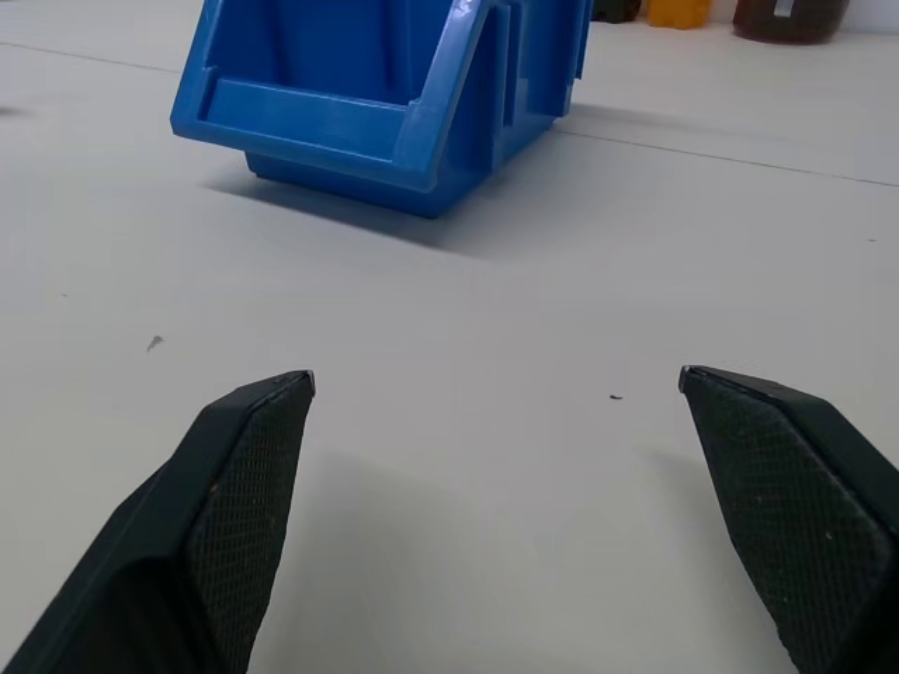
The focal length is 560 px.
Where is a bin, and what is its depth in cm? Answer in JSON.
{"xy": [444, 98], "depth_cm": 18.0}
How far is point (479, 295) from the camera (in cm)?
18.1
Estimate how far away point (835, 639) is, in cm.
6.3
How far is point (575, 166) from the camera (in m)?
0.260
